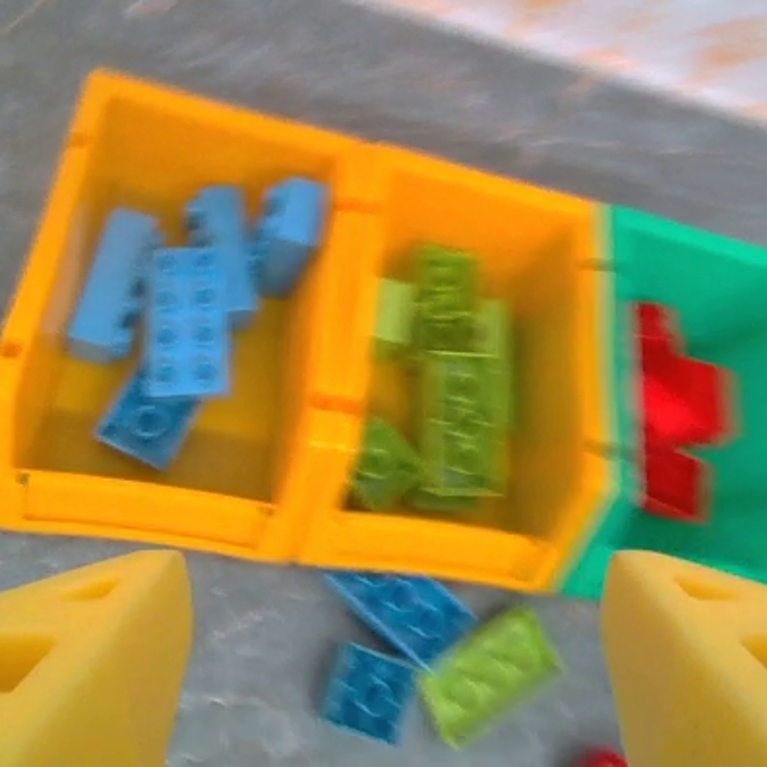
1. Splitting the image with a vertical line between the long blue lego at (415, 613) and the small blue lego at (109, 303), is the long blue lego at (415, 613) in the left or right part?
right
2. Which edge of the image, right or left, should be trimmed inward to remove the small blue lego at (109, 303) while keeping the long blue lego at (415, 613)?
left
